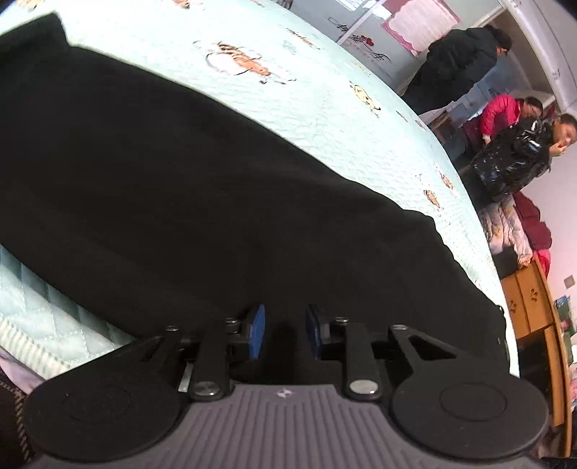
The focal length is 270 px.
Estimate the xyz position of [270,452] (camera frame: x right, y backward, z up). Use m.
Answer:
(-0.003, -0.044, -0.043)

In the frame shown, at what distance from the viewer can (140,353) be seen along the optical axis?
0.242ft

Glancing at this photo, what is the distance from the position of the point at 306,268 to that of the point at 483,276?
71.2cm

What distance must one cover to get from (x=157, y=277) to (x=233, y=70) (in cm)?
32.0

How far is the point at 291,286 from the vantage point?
17.2 centimetres

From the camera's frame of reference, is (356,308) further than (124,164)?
Yes

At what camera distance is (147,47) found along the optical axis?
0.776ft

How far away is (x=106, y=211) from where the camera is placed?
4.81 inches

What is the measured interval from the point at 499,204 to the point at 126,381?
196.1cm

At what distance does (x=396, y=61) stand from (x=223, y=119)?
235.1 centimetres

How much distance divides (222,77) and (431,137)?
1.292 meters

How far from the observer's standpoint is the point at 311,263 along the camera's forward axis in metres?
0.190

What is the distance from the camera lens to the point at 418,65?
5.637ft

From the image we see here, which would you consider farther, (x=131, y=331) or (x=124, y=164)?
(x=124, y=164)

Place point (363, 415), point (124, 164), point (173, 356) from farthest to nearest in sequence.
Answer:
point (124, 164) > point (173, 356) > point (363, 415)

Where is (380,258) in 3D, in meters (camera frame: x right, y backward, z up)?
(0.091, -0.242, -0.013)

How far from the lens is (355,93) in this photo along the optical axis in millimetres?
640

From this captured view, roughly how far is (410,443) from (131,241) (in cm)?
14.3

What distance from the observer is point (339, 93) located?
0.542 meters

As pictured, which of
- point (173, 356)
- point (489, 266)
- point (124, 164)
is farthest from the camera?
point (489, 266)

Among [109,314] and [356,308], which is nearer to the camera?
[109,314]

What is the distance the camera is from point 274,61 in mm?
420

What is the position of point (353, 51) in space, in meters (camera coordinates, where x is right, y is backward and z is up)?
(0.594, -1.795, 1.639)
